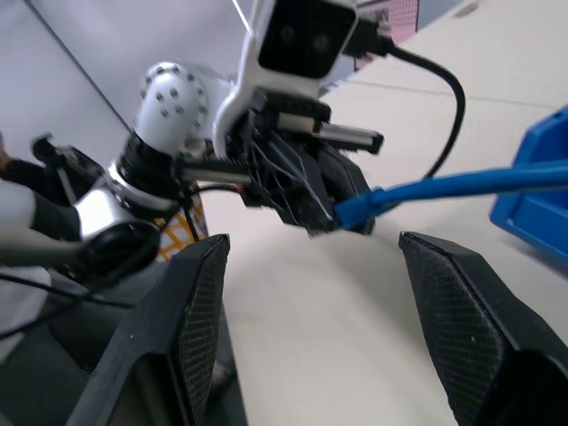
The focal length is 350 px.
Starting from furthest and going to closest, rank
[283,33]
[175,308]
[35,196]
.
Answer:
[35,196] → [283,33] → [175,308]

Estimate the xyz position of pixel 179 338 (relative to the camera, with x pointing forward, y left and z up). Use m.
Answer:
(0.059, 0.017, -0.021)

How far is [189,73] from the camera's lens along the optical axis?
249 mm

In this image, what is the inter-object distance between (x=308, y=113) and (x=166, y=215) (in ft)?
0.629

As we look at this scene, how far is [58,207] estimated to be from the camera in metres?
0.272

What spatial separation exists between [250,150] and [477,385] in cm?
13.6

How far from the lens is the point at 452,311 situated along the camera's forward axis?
7.2 centimetres

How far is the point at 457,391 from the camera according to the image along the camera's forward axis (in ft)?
0.230

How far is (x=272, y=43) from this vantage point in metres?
0.164

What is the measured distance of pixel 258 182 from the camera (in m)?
0.167

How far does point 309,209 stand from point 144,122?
0.193 m

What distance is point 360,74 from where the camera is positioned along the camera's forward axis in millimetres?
745

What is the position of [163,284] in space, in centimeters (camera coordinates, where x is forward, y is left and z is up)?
(7.0, 2.3, -1.4)

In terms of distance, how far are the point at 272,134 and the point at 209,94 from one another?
112 mm

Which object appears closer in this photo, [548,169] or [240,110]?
[548,169]

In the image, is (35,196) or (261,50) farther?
(35,196)

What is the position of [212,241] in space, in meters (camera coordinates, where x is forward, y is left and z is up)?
(0.092, 0.017, -0.007)

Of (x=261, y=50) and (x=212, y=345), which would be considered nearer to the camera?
(x=212, y=345)

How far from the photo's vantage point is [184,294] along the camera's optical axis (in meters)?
0.067

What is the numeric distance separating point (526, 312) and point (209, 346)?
0.061 m

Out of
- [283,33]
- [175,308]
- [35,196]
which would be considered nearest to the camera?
[175,308]

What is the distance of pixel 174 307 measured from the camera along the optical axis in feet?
0.211

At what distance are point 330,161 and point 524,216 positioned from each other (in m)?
0.146
